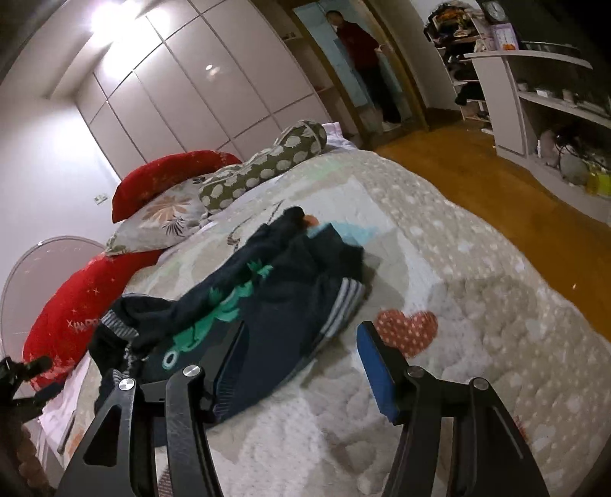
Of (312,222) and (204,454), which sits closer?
(204,454)

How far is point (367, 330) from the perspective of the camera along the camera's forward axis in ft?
0.324

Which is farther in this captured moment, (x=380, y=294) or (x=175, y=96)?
(x=175, y=96)

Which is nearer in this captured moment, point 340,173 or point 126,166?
point 340,173

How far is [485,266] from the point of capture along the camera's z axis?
0.447 ft

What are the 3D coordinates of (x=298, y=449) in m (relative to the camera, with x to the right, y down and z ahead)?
(-0.002, 0.112, 0.110)

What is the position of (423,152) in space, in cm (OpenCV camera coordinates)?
(93.3, -85.1, 148.3)

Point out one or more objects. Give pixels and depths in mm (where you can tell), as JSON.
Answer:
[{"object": "floral pillow", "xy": [164, 222], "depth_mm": 655}, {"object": "spotted bolster", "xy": [264, 172], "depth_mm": 601}, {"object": "person", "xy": [363, 57]}]

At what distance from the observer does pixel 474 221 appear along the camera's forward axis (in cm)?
17.9

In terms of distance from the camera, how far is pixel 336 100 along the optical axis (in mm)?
2074

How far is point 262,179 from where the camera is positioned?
24.02 inches

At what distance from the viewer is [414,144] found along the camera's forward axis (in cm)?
167.1

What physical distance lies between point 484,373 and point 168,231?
2.566 feet

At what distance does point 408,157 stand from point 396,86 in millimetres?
1487

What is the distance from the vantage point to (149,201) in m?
0.737

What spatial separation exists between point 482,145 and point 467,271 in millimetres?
1792

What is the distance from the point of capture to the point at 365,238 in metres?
0.220

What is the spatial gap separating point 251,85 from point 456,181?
1722mm
